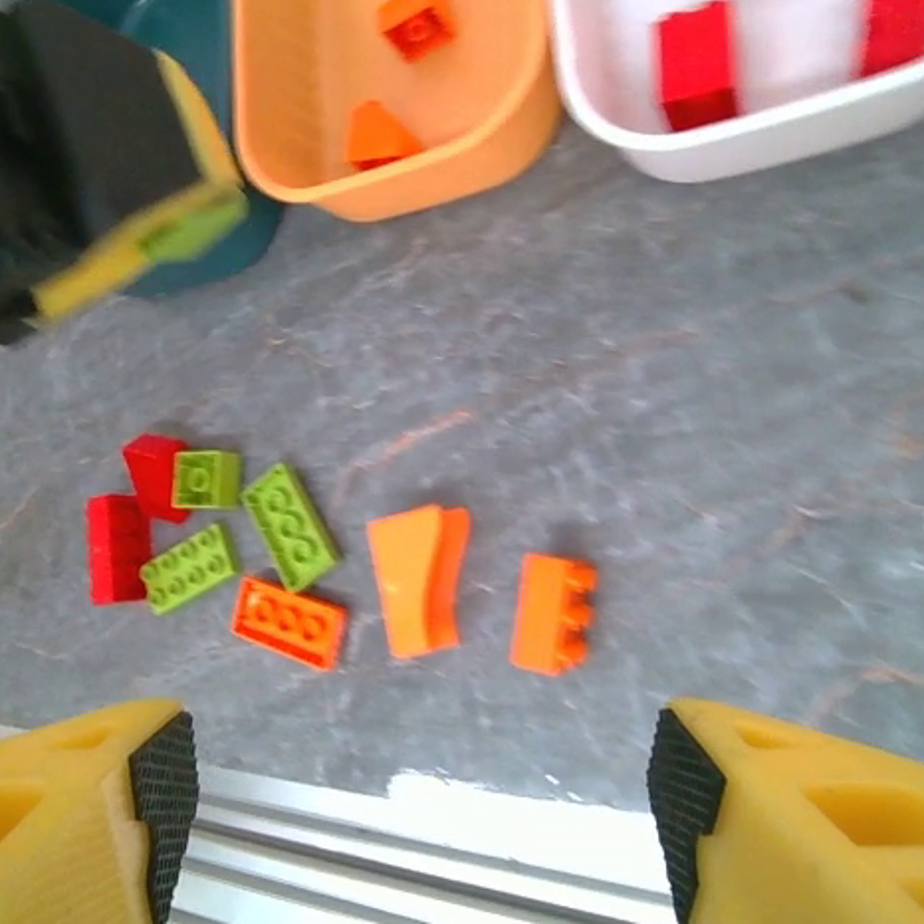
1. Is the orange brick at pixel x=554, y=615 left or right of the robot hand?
Right.
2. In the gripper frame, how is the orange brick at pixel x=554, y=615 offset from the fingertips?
Right: 2.2in, down: 5.3in and forward: 7.5in.
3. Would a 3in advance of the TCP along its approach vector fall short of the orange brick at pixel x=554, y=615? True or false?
True.
